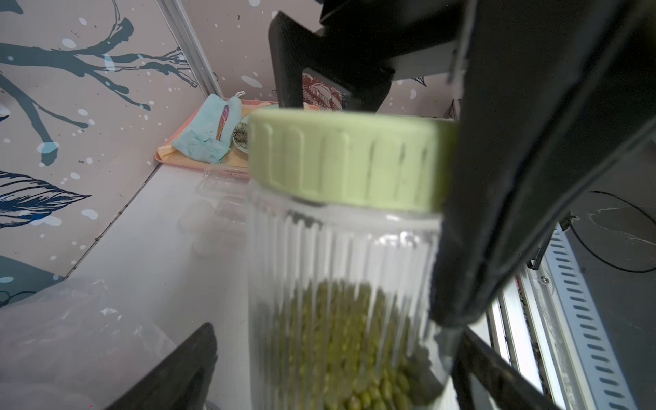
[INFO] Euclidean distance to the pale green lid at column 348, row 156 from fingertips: 3.1 in
